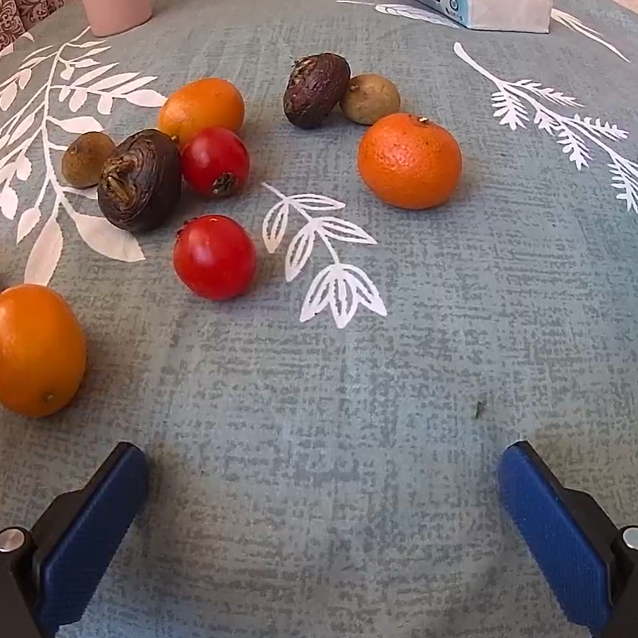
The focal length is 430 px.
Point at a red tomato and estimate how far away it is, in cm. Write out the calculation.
Position in the image: (216, 258)
Edge pixels: (214, 215), (214, 299)
Apparent span = 299 - 215 = 84 px
Real span ≈ 2.7 cm
Distance = focal length · real span / apparent span = 430 · 2.7 / 84 = 13.8 cm
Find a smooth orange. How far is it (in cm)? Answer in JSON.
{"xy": [208, 102], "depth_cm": 16.5}
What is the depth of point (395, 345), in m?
0.131
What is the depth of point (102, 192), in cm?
15.1
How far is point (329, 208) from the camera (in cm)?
16.4
